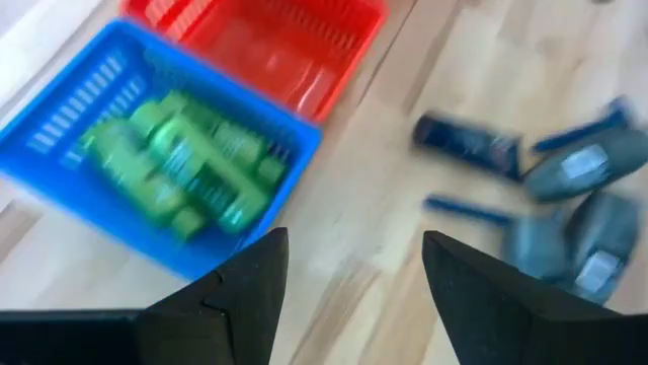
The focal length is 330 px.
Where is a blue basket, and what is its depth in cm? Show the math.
Position in the image: (70, 112)
Edge pixels: (47, 85), (275, 217)
Apparent span = sqrt((275 - 47)**2 + (217 - 85)**2) = 263 px
True span ~ 15.5 cm
Depth = focal length * true span / apparent span = 330 * 15.5 / 263 = 19.4 cm
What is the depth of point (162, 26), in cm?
24.6
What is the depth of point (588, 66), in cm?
36.3
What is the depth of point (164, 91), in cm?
24.9
